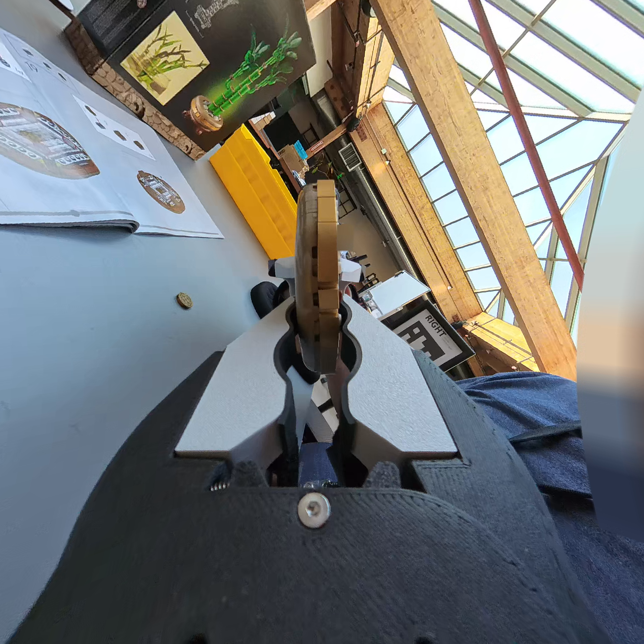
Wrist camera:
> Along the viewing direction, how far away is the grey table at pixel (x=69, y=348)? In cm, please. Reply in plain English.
The grey table at pixel (x=69, y=348) sits 14.3 cm from the camera.
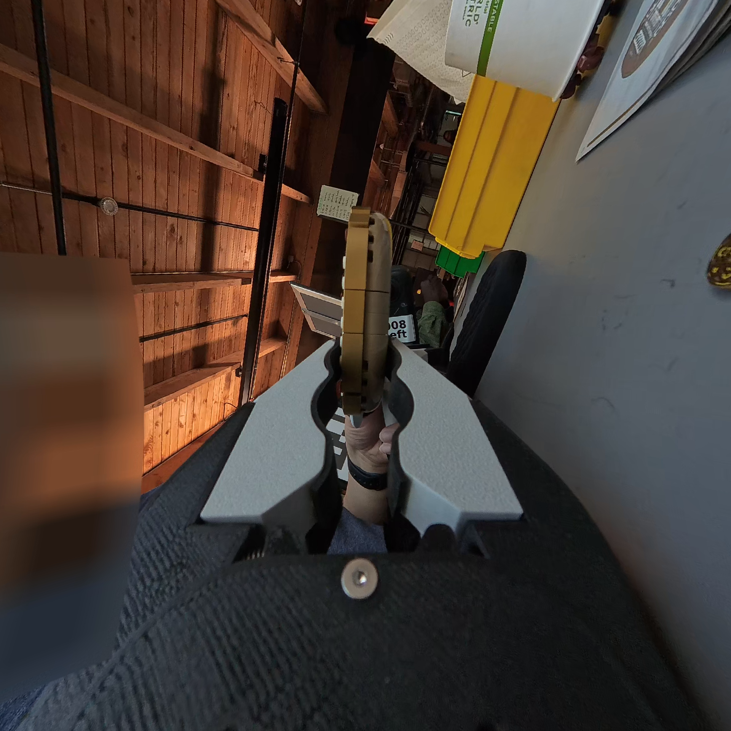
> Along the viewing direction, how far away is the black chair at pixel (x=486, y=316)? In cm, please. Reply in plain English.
The black chair at pixel (x=486, y=316) sits 27.0 cm from the camera.
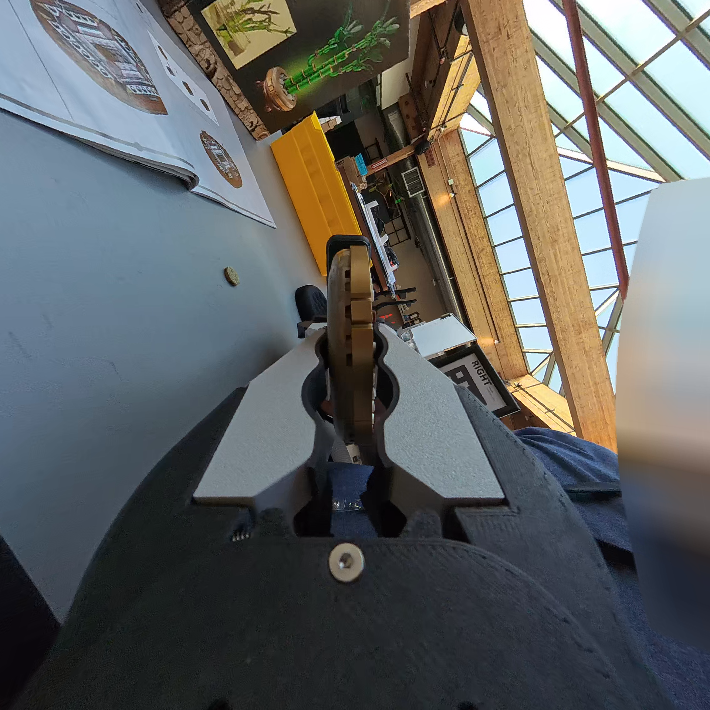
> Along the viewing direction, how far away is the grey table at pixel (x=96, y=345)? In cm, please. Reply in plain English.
The grey table at pixel (x=96, y=345) sits 12.2 cm from the camera.
